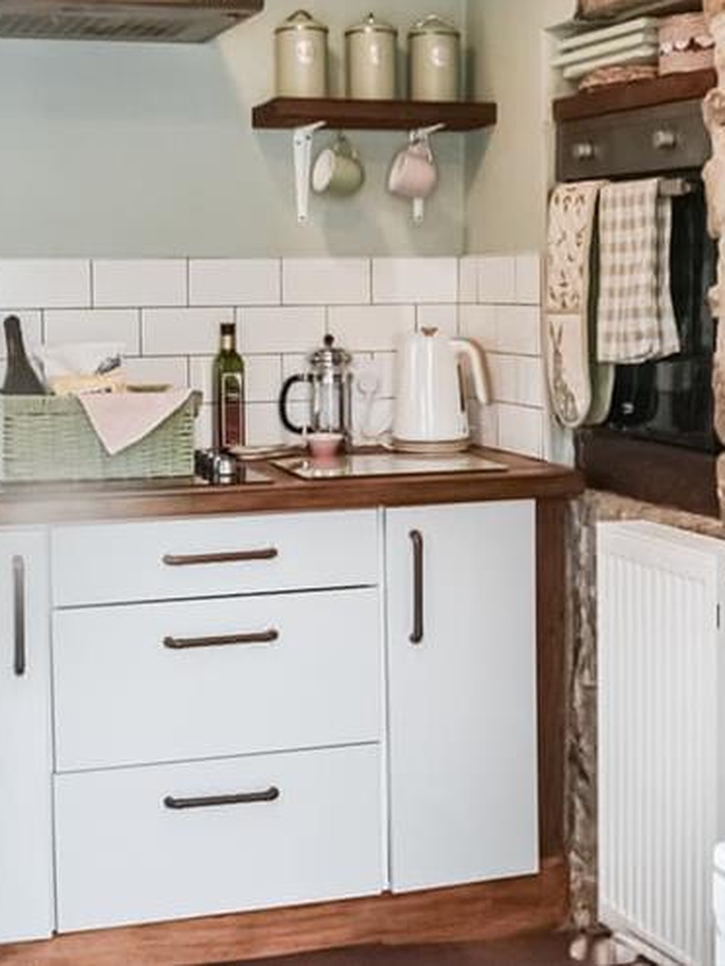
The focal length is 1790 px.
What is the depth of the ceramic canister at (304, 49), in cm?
428.5
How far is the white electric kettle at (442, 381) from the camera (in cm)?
422.3
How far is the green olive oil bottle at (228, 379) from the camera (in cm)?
431.2
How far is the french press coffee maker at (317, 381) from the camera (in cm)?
438.3
